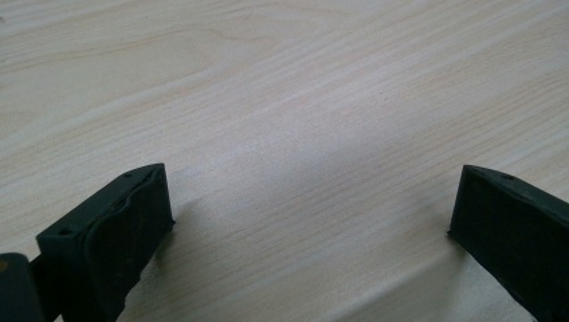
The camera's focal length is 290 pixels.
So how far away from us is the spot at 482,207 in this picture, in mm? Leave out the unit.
75

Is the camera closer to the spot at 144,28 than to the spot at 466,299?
no

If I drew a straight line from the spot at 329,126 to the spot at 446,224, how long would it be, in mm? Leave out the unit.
54

